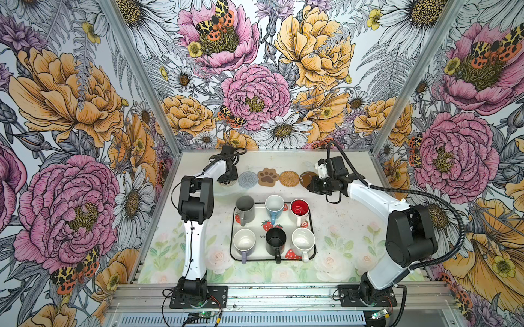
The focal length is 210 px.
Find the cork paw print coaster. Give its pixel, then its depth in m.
(266, 177), 1.117 m
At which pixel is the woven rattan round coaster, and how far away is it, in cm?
(290, 179), 111.1 cm
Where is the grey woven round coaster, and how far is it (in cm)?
(247, 179), 110.0 cm
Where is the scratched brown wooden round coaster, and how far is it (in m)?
(306, 177), 1.120 m
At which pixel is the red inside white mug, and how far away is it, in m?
(300, 208), 0.958 m
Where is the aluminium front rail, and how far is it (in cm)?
(426, 296), 76.9 cm
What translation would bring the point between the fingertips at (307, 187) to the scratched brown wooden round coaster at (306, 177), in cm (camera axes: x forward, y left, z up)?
18.9, -2.8, 3.8
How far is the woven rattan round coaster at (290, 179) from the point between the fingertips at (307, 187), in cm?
19.2
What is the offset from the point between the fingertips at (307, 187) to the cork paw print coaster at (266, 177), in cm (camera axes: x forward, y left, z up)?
18.6, 18.5, 3.8
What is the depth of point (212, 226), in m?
0.935
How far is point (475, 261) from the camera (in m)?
0.680
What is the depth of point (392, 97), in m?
1.038
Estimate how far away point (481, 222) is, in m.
0.660
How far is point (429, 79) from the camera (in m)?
0.868
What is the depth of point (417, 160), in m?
0.940
